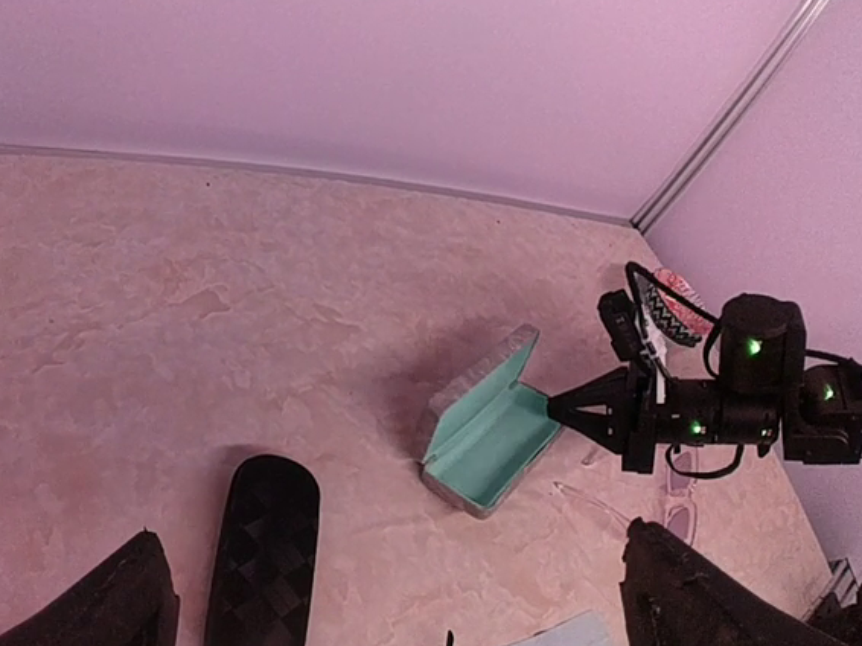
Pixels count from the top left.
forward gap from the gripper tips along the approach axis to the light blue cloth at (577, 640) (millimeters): 141
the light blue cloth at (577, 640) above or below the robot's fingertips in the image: below
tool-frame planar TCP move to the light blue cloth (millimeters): right 154; down 330
